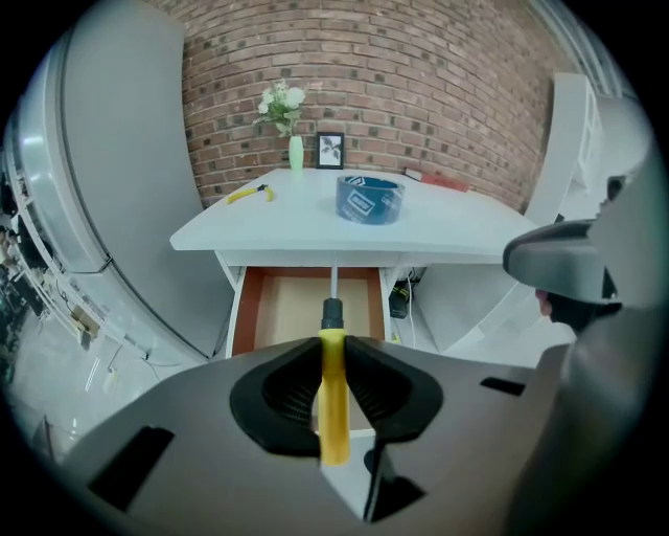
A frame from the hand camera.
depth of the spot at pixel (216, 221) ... 19.1 centimeters
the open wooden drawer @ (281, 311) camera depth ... 35.6 centimeters
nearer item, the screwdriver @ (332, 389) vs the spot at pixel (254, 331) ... the screwdriver @ (332, 389)
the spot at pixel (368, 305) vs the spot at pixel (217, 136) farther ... the spot at pixel (217, 136)
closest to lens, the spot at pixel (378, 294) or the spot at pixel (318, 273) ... the spot at pixel (378, 294)
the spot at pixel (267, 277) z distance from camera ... 38.8 centimeters
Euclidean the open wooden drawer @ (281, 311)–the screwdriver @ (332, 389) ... 28.3 centimeters
